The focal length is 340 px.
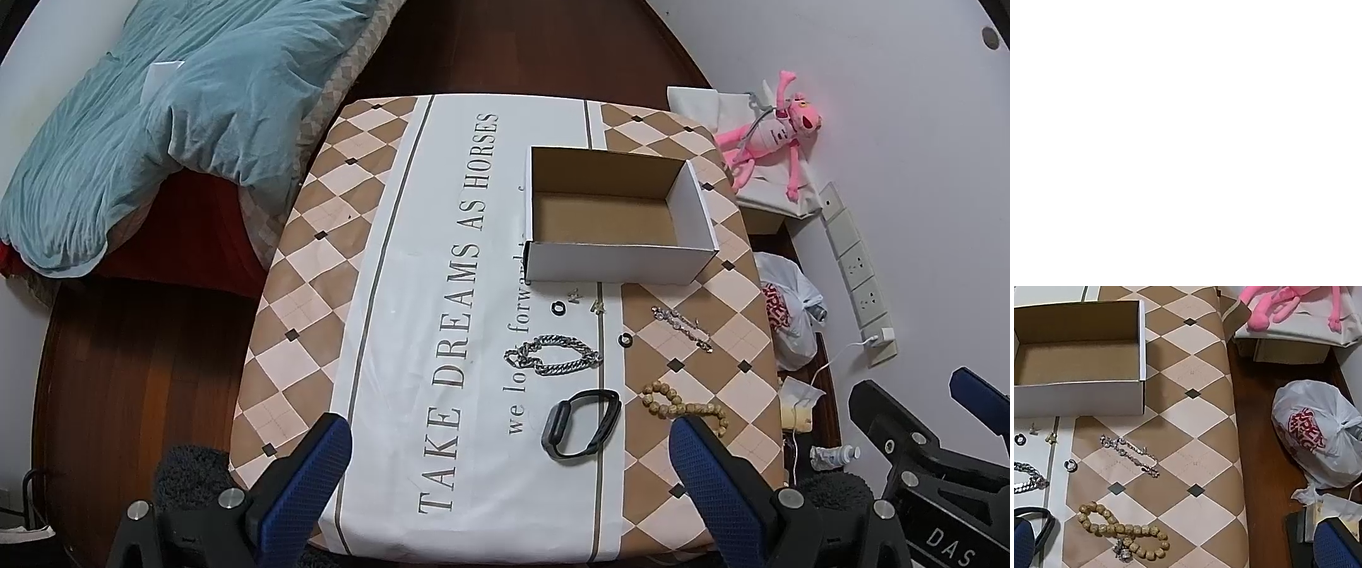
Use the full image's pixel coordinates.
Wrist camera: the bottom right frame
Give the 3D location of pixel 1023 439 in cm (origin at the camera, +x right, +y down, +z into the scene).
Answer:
(-19.0, 1.5, 35.3)

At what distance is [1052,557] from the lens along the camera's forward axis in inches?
11.95

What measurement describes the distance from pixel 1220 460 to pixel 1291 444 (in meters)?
0.47

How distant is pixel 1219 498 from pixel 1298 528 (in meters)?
0.52

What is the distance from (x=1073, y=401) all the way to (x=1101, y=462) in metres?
0.07

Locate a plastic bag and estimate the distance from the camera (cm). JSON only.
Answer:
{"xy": [1321, 431], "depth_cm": 71.3}

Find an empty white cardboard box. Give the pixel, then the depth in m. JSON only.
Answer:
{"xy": [1066, 398], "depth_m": 0.340}

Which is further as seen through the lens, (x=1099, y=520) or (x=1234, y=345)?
(x=1234, y=345)

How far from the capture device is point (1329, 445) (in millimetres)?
722

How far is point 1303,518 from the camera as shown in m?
0.79

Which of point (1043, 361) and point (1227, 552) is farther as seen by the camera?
point (1043, 361)

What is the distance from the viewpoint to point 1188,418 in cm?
39.3

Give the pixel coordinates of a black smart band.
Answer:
(1044, 527)

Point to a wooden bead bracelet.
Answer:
(1122, 532)

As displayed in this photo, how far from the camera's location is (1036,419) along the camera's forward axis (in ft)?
1.21

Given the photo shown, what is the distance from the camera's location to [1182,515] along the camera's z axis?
0.34 meters

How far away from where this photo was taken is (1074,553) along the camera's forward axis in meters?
0.31

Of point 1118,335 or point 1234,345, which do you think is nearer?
point 1118,335

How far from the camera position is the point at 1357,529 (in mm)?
720

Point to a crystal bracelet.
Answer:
(1129, 453)

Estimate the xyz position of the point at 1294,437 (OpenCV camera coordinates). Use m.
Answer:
(0.248, 0.024, 0.756)

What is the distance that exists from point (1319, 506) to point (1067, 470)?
23.99 inches
